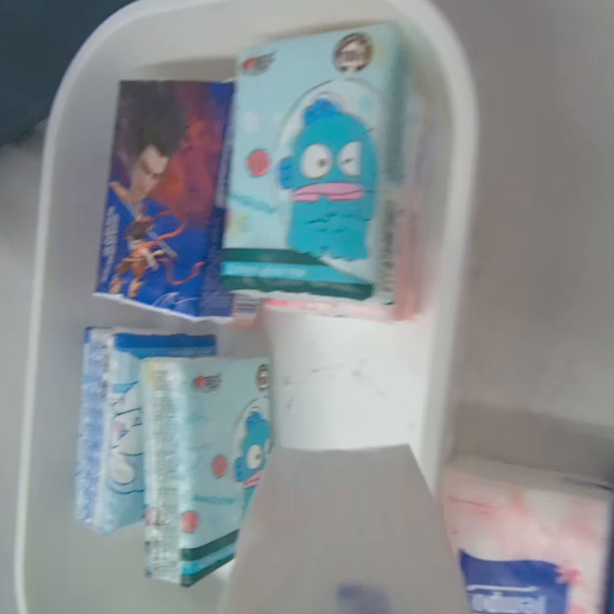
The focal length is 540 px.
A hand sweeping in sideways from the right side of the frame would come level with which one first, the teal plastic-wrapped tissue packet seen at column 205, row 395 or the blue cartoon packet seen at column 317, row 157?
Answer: the blue cartoon packet
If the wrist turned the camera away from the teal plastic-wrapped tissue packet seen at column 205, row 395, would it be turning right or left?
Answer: right
